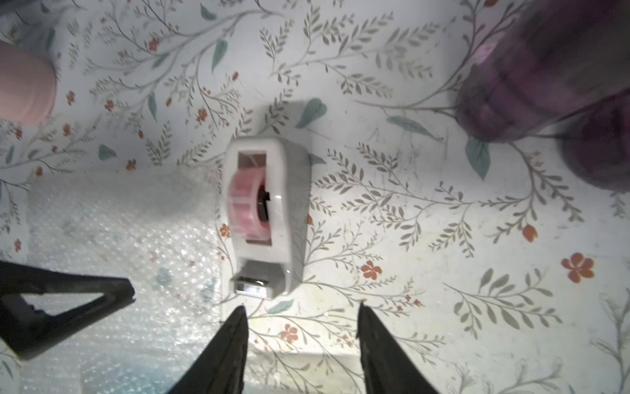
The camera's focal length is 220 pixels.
- In the direction the gripper is pointing, how far off is the purple bottle located at (558, 63)?
A. 1.9 centimeters
B. 3.9 centimeters
C. 8.1 centimeters
D. 16.8 centimeters
- B. 3.9 centimeters
- How far is the purple bottle located at (558, 63) from the tool's pointing line, up or down, in the wrist camera image?
A. up by 9.2 centimeters
B. down by 9.2 centimeters
- A. up by 9.2 centimeters
- Which way is the purple bottle located at (558, 63), left or right of the gripper jaws?
A. right
B. left
- A. right
